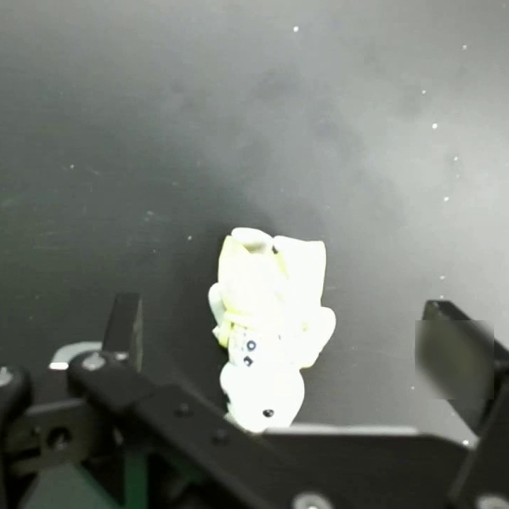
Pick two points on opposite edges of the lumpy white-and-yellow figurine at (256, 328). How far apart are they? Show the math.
True span ≈ 4.8 cm
Opposite edges: (213, 334), (335, 317)
Apparent span = √((335 − 213)² + (334 − 317)²) = 123 px
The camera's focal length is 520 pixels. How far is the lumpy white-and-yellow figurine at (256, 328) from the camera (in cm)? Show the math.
Depth = focal length × true span / apparent span = 520 × 4.8 / 123 = 20.3 cm
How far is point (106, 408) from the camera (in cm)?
10.1
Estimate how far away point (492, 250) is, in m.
0.21
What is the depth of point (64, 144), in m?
0.20
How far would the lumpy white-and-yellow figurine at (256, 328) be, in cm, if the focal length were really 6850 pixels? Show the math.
Depth = focal length × true span / apparent span = 6850 × 4.8 / 123 = 267.3 cm
